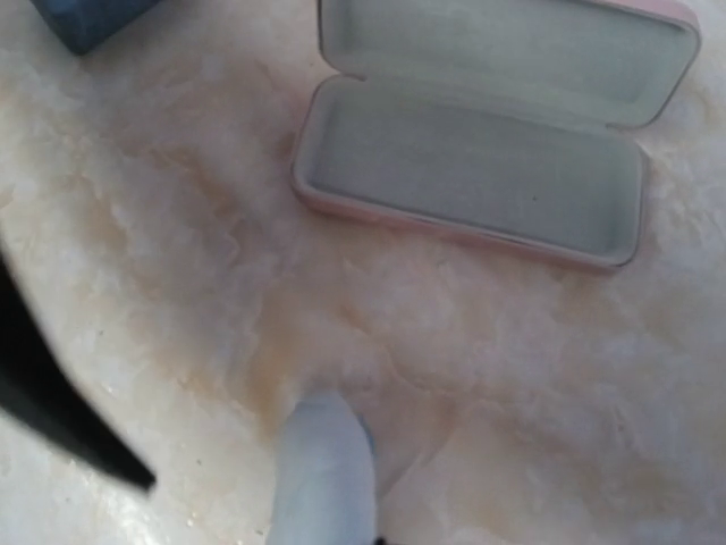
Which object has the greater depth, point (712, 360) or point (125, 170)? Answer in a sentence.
That would be point (125, 170).
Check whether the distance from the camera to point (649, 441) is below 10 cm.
nope
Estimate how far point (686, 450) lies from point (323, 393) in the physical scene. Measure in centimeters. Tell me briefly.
16.4 cm or so.
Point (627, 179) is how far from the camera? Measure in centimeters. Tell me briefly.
Looks like 25.8 cm.
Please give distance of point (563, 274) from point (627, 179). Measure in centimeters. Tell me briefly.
approx 5.6 cm
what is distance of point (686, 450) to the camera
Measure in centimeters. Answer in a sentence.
Its depth is about 23.1 cm.
